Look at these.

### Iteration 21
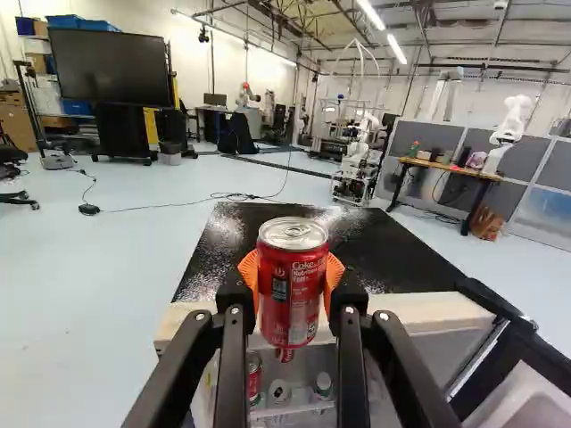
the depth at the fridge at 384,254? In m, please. 0.41
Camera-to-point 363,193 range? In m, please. 2.90
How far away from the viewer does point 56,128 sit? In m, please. 3.85
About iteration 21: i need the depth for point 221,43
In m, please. 6.08
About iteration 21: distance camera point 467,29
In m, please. 5.91

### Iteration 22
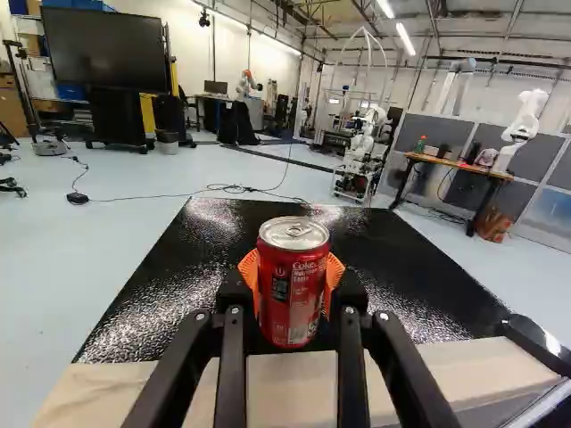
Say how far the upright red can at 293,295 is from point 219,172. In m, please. 3.37
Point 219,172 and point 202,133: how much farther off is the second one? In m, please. 3.01
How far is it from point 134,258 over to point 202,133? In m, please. 5.91
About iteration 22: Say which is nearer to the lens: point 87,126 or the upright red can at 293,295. upright red can at 293,295
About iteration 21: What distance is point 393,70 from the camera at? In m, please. 7.05
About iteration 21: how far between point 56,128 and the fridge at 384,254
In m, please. 6.07
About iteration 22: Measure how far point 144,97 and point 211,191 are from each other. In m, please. 2.94
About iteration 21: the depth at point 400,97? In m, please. 6.99
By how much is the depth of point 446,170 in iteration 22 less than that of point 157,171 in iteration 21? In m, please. 0.60
